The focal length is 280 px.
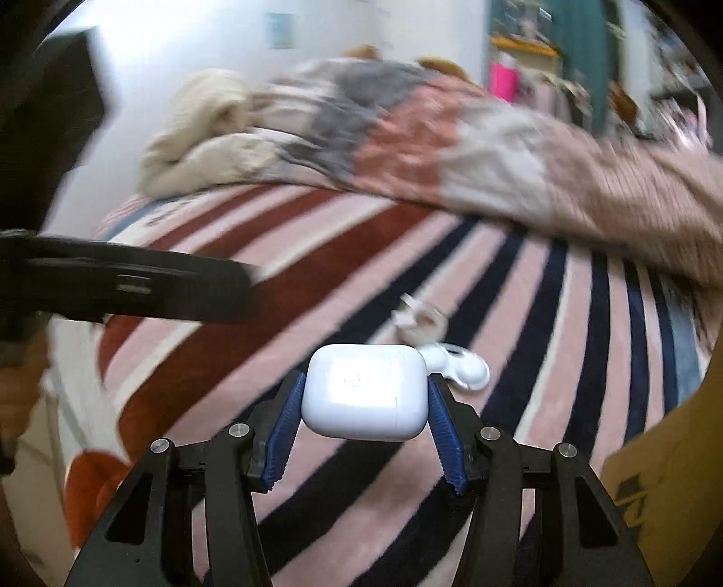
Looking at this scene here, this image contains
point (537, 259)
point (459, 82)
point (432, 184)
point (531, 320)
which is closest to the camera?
point (531, 320)

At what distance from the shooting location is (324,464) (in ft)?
0.524

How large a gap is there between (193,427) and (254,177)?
500mm

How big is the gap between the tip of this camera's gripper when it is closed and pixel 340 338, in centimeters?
10.4

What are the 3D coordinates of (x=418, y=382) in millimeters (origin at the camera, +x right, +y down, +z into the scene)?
(22, 29, 105)

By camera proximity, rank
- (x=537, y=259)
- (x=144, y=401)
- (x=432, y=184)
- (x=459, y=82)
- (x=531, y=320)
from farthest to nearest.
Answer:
(x=459, y=82) → (x=432, y=184) → (x=537, y=259) → (x=531, y=320) → (x=144, y=401)

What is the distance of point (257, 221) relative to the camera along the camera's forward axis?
38.7 centimetres

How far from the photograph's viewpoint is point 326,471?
0.157 m

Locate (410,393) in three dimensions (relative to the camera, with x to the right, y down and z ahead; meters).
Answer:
(0.019, 0.032, 0.102)

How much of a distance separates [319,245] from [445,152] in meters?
0.238

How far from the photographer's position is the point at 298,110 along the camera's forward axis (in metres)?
0.491

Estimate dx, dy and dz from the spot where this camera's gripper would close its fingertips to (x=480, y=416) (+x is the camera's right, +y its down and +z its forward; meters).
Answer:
(0.085, 0.041, 0.047)

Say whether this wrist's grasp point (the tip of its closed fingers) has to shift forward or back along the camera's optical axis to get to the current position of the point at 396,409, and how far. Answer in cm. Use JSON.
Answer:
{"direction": "back", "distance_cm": 3.1}

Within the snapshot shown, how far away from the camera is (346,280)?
0.925 feet

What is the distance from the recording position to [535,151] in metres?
0.303

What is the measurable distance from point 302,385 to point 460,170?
37.6cm

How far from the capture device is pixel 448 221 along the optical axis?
0.368m

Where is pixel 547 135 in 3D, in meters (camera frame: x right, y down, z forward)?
(0.291, -0.269, 0.297)

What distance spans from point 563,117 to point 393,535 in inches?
78.45

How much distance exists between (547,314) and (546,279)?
0.211 feet

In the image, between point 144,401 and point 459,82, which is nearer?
point 144,401

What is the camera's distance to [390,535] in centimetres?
12.4

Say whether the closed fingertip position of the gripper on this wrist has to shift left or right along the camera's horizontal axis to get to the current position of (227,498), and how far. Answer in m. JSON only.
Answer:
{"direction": "left", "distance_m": 0.032}

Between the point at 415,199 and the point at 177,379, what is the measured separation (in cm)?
39.4

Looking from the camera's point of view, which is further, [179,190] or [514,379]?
[179,190]

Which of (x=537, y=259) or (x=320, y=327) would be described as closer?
(x=320, y=327)

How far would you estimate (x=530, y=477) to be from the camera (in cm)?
5.9
